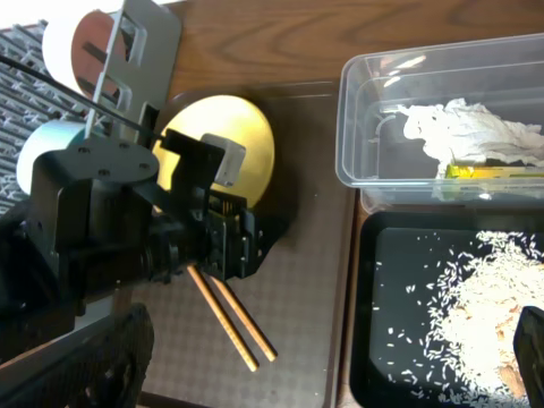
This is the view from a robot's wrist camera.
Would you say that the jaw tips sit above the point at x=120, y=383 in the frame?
yes

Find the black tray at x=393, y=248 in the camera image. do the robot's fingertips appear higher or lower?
lower

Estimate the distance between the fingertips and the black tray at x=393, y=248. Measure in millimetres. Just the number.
308

